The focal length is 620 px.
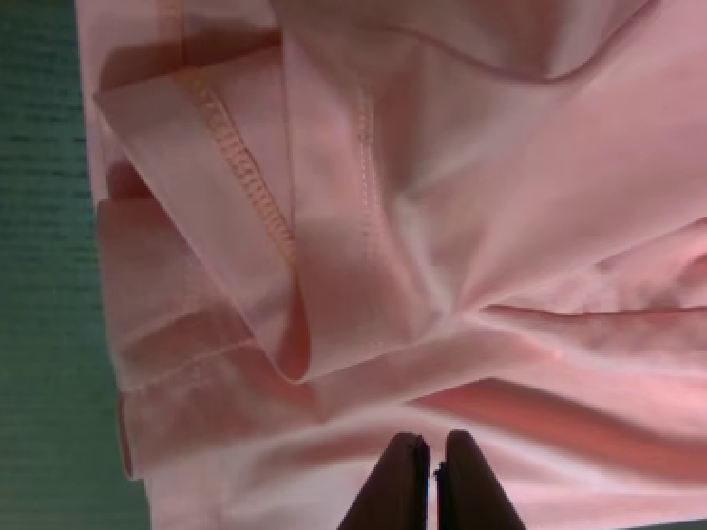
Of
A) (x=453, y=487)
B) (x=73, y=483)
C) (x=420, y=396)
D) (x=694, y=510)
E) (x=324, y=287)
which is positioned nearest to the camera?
(x=453, y=487)

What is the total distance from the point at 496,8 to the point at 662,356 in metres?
0.111

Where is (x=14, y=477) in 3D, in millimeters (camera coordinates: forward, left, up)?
(191, 97, -61)

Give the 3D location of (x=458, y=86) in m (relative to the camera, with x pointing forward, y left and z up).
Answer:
(0.128, -0.023, 0.038)

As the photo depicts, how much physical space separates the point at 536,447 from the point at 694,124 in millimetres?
110

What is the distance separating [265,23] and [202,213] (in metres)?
0.042

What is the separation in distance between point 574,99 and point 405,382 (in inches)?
3.43

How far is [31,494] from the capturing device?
195 mm

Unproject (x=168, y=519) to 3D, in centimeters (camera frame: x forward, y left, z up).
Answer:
(19.5, 5.5, -7.6)

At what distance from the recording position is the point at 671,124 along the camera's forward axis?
145 millimetres

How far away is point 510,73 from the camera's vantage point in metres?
0.127

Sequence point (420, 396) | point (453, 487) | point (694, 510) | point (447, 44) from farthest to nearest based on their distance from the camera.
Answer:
1. point (694, 510)
2. point (420, 396)
3. point (447, 44)
4. point (453, 487)

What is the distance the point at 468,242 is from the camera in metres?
0.148

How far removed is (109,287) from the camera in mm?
149

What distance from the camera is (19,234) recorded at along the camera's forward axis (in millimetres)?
146

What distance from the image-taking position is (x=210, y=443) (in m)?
0.175

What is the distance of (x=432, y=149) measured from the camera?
13.3 cm

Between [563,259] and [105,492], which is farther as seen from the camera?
[105,492]

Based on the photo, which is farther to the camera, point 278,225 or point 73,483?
point 73,483

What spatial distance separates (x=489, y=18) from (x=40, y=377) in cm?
14.3

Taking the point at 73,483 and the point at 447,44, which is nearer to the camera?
the point at 447,44

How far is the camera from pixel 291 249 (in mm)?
145

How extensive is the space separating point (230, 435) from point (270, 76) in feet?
0.322
